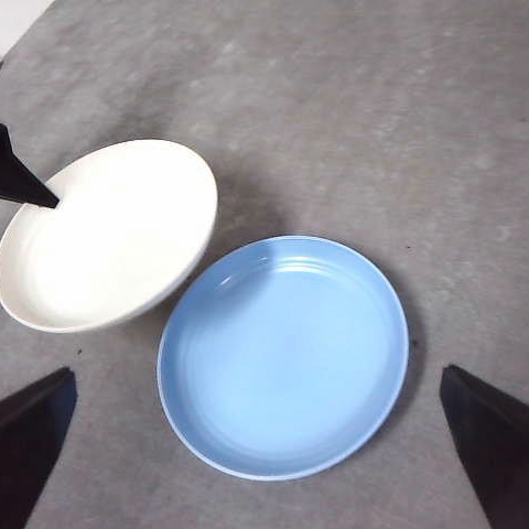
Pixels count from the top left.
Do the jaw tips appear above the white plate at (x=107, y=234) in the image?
No
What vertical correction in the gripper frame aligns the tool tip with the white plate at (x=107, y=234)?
Down: 6.6 centimetres
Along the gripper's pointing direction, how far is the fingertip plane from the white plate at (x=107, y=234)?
About 32.3 centimetres
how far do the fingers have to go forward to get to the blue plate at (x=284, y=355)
About 23.8 centimetres
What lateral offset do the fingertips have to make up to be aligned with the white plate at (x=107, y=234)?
Left: 13.6 centimetres
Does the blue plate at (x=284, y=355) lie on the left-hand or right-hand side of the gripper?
Right
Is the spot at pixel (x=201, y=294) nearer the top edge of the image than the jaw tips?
Yes
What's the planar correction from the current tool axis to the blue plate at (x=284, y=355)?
Right: 2.1 centimetres, down: 14.0 centimetres
